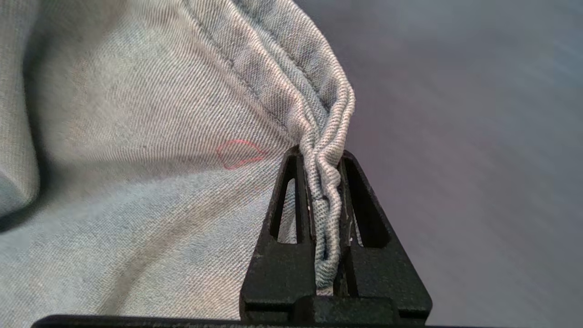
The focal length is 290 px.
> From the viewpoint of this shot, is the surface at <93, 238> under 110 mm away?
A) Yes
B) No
B
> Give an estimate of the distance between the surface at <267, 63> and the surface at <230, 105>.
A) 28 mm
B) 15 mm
A
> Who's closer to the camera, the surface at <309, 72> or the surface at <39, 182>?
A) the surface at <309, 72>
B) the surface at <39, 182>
A
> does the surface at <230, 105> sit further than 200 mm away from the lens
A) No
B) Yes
A
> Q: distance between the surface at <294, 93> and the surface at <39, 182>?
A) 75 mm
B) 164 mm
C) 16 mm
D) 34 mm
B
